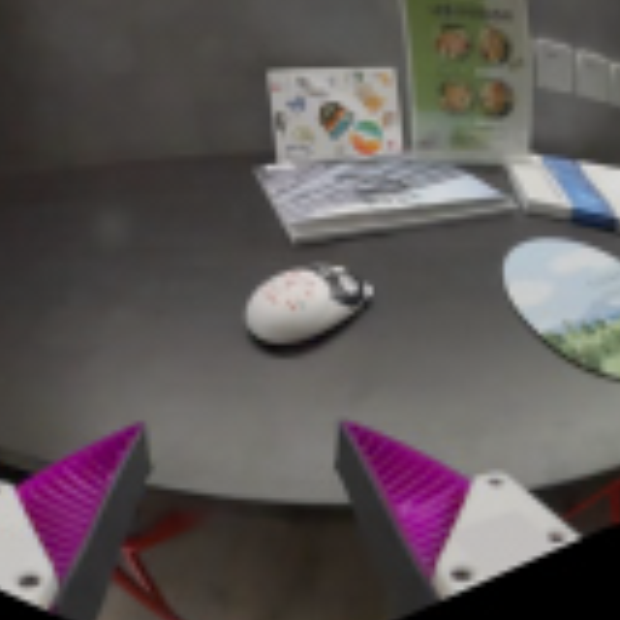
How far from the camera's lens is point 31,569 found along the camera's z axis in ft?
0.19

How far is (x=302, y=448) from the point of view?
243mm

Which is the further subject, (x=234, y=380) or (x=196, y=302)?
(x=196, y=302)

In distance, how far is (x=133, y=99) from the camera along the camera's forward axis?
0.63m

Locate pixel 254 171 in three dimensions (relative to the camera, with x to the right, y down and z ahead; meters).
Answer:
(-0.081, -0.211, 0.622)

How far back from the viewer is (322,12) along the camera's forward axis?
1.816ft

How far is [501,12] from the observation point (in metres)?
0.47

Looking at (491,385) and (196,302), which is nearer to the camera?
(491,385)

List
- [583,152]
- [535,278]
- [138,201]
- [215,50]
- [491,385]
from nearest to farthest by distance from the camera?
[491,385], [535,278], [138,201], [215,50], [583,152]

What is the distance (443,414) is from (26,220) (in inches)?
23.70

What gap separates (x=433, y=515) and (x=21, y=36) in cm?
90.9

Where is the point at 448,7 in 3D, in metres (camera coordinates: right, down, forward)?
(0.228, -0.427, 0.480)

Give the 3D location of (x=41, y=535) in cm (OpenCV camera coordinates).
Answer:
(-5.9, 5.6, 7.4)

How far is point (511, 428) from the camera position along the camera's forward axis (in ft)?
0.81

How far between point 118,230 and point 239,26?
15.46 inches

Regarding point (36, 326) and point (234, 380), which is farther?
point (36, 326)

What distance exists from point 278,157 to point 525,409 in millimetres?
518

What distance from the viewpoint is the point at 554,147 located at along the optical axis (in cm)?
66.8

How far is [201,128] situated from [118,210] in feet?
0.80

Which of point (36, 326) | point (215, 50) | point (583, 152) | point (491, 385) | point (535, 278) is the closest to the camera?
point (491, 385)

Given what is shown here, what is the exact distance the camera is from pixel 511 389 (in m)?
0.27

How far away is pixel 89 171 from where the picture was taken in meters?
0.68

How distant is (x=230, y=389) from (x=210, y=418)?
1.07 inches
